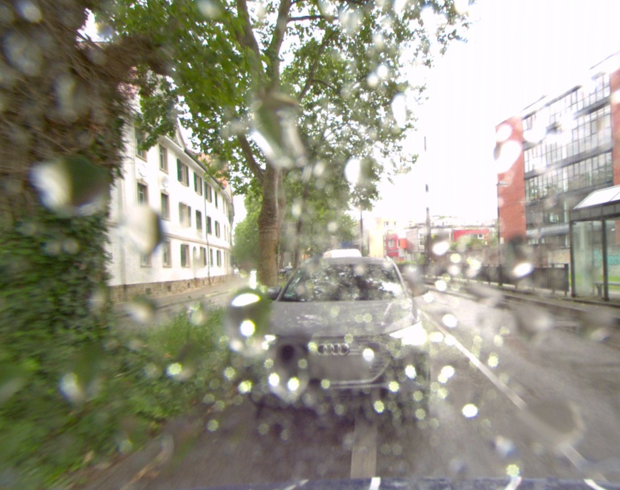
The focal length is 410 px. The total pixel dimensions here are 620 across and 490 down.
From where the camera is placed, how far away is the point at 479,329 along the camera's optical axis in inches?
360

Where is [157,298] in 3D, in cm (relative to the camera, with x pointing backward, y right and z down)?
(-2507, -832, 311)

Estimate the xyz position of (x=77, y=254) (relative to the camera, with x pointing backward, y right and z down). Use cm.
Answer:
(-404, -198, 10)

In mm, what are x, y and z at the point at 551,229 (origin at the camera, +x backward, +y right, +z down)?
(-39147, 24784, -1699)

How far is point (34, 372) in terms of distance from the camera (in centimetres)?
355

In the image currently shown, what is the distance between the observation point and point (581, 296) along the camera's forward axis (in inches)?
429

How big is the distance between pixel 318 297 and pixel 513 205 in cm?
4658

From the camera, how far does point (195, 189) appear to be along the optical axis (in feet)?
115

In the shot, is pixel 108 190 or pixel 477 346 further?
pixel 477 346

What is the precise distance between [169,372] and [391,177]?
1612cm

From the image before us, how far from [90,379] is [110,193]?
1.88 meters

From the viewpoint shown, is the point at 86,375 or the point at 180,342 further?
the point at 180,342

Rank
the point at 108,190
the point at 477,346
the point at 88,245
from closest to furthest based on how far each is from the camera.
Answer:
the point at 88,245 → the point at 108,190 → the point at 477,346

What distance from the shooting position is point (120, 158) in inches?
193

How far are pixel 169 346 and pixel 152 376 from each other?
97.6 inches

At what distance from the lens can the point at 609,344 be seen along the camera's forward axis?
682 centimetres

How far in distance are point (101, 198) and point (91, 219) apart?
0.89 feet

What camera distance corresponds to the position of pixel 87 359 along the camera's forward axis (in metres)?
3.95

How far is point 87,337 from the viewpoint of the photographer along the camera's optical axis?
4125 mm

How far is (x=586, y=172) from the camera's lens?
34467 mm

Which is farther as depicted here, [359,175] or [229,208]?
[229,208]

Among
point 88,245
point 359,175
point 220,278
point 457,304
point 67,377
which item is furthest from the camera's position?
point 220,278

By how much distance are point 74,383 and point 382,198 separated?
20221 millimetres
